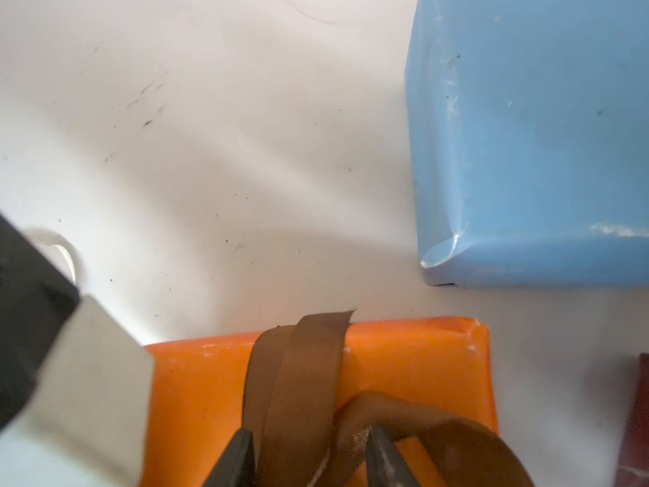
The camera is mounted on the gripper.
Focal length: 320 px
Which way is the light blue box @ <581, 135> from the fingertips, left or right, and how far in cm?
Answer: Right by 9.8 cm.
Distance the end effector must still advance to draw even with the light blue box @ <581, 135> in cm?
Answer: Approx. 5.9 cm.
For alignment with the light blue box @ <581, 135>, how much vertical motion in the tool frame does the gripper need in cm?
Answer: Up by 7.6 cm.
